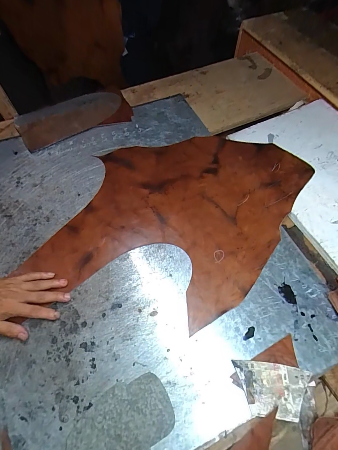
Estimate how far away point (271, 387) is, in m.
0.37
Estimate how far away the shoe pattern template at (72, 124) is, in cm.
66.6
